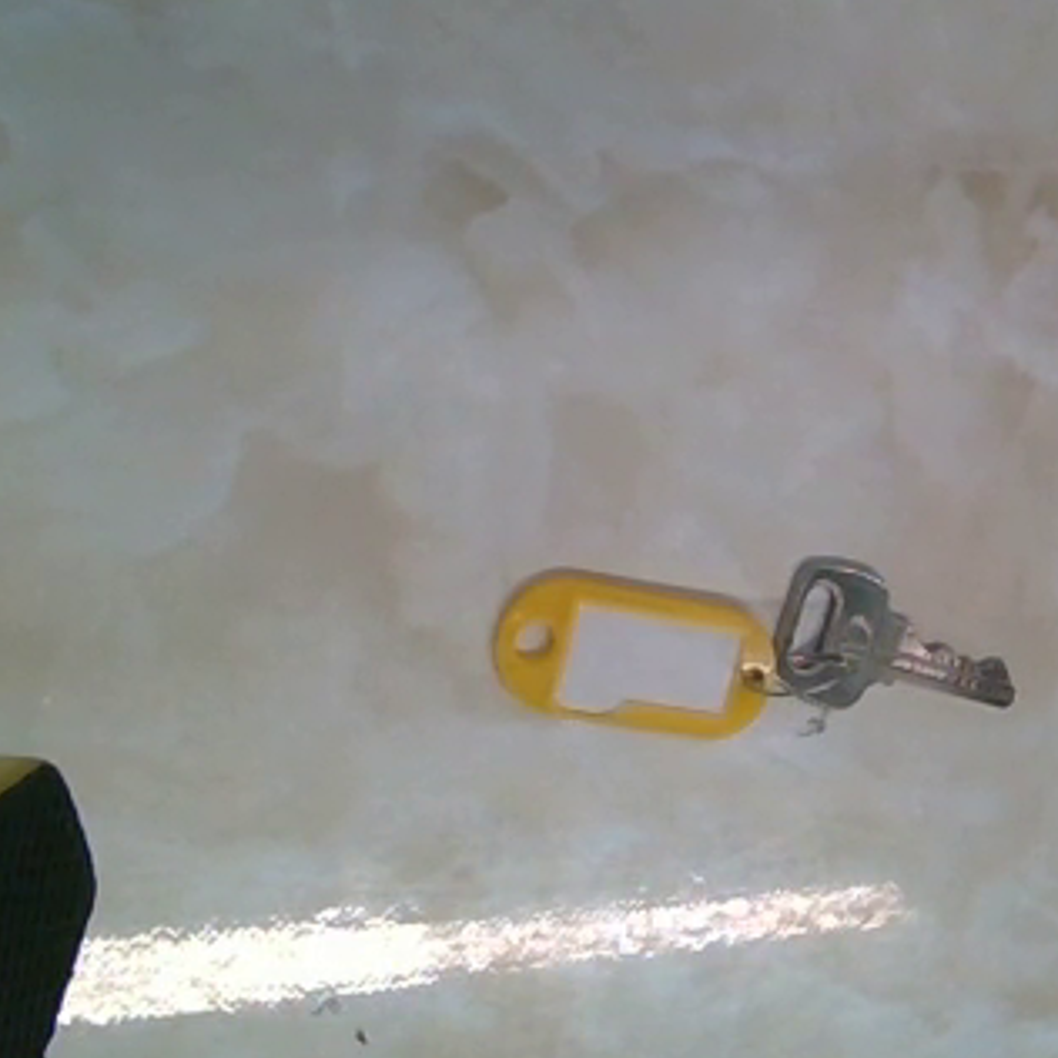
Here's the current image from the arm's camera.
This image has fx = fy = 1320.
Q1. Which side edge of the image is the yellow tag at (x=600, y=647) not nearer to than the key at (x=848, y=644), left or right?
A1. right

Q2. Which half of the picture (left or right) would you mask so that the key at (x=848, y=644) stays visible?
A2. left

